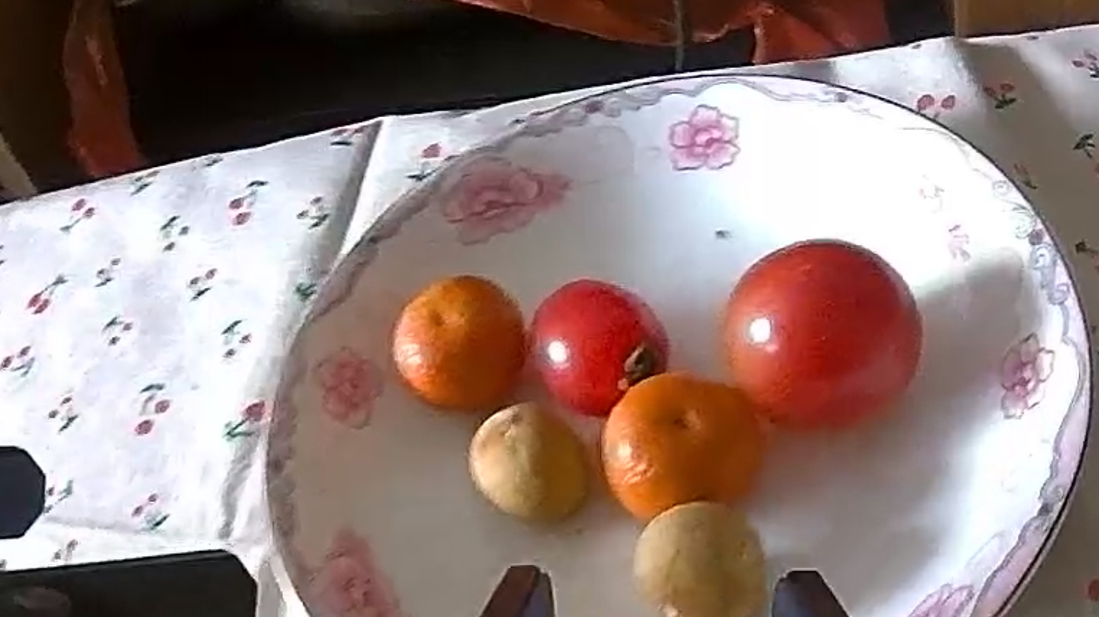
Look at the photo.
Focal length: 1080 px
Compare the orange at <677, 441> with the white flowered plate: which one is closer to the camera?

orange

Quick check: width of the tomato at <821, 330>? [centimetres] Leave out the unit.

4.1

